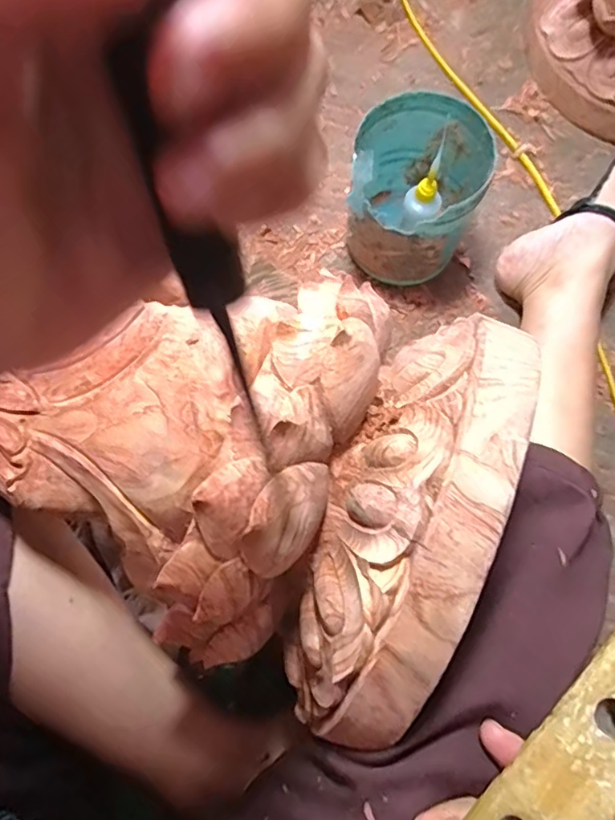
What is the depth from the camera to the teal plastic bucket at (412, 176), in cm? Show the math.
Edge pixels: (420, 90), (420, 284)
Physical size across the view ~ 17.0 cm
Size in the image = 284 - 90 = 194 px
Focal length ~ 570 px
Distance = focal length * physical size / size in the image = 570 * 17.0 / 194 = 49.9 cm
